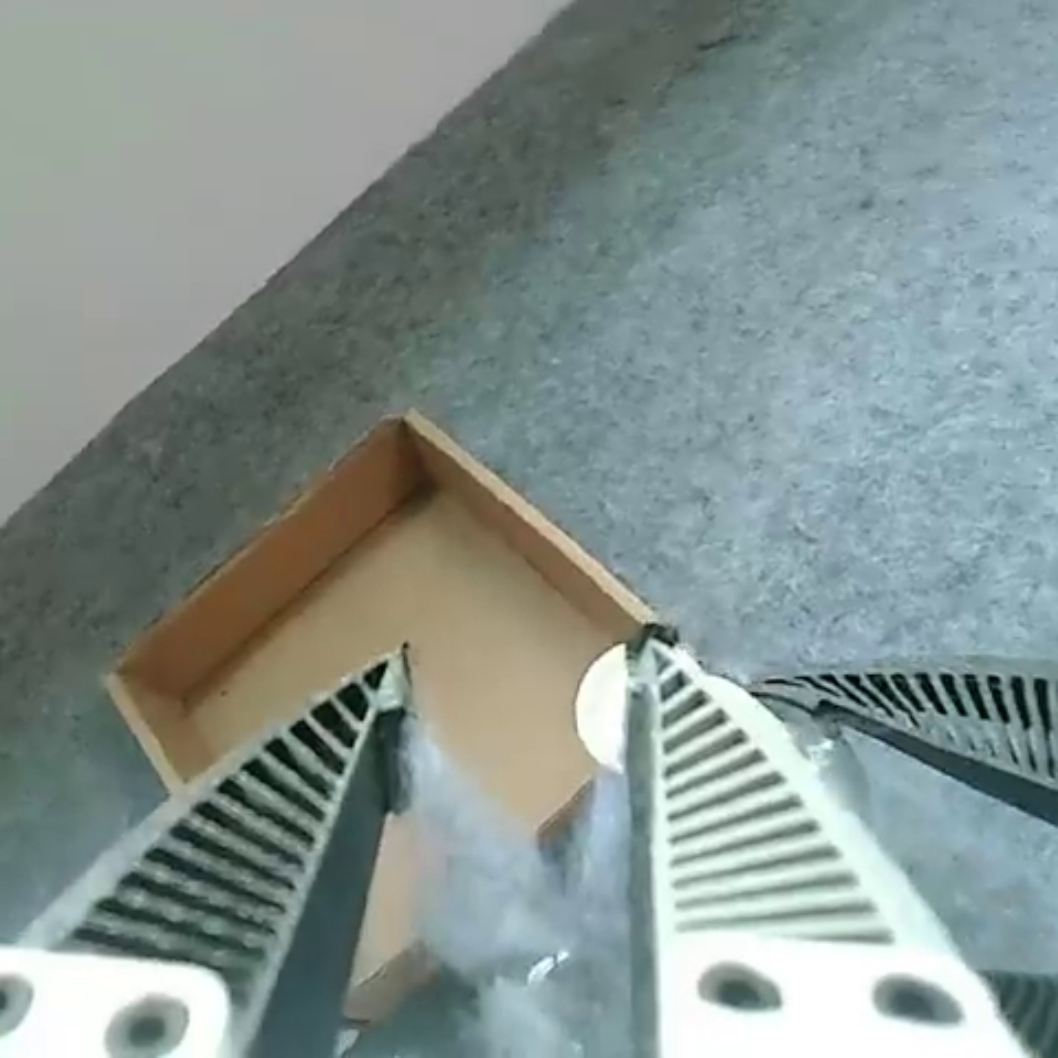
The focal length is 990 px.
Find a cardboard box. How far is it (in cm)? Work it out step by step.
Pixel: (415, 549)
Edges: (243, 551), (549, 820)
Span in pixels = √((549 − 243)² + (820 − 551)²) = 407 px
Physical span ≈ 14.4 cm
Distance = focal length × physical span ÷ span in pixels = 990 × 14.4 ÷ 407 = 35.0 cm
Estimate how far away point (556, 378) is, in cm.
38.5
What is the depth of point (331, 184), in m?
0.523
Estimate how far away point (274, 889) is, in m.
0.092
